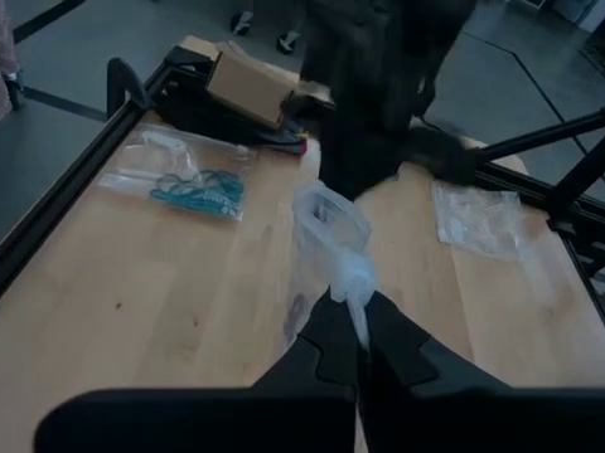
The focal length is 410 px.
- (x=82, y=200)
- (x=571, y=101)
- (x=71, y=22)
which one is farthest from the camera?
(x=571, y=101)

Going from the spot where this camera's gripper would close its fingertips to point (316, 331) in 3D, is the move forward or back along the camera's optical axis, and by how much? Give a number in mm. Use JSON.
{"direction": "back", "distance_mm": 32}

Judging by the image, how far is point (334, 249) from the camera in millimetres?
122

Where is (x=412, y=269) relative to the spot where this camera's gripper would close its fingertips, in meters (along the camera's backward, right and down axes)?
(-0.420, 0.131, 0.037)

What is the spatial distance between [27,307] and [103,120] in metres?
1.507

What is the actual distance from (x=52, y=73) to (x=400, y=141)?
76.58 inches

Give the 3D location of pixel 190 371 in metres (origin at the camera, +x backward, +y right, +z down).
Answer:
(-0.353, -0.096, 0.126)

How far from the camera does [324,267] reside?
12.2cm

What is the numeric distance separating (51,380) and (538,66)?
5519mm

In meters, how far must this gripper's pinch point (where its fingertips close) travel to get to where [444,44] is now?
0.276

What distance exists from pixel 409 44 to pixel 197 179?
0.311m

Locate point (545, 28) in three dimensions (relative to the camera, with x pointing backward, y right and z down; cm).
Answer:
(-551.7, 337.1, -275.7)

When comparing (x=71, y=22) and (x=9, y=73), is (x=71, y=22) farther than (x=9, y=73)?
Yes

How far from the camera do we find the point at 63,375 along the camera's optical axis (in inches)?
12.63

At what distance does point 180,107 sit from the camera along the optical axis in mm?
589

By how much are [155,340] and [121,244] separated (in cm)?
11.3

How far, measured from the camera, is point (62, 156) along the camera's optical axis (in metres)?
1.435

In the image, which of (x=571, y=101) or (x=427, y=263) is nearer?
(x=427, y=263)

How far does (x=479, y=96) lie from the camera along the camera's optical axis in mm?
3301

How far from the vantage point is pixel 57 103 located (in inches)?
64.27

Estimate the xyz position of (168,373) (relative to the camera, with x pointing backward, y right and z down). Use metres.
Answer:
(-0.346, -0.113, 0.124)

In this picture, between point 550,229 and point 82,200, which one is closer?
point 82,200

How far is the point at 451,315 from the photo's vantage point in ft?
1.626

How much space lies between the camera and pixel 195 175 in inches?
20.55

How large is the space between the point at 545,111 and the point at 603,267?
3.328 meters

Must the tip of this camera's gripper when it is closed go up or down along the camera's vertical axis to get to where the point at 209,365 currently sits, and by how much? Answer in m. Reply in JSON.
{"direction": "down", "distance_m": 0.103}

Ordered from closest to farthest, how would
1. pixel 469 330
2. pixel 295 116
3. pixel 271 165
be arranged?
pixel 295 116 < pixel 469 330 < pixel 271 165
